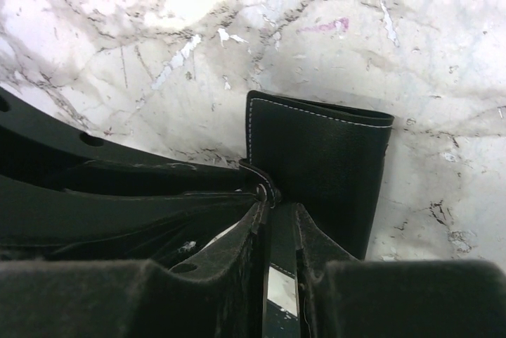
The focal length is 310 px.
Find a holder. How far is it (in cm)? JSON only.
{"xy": [322, 158], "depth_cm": 14.8}
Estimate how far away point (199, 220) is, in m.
0.14
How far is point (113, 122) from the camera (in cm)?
25.0
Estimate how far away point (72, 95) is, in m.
0.27
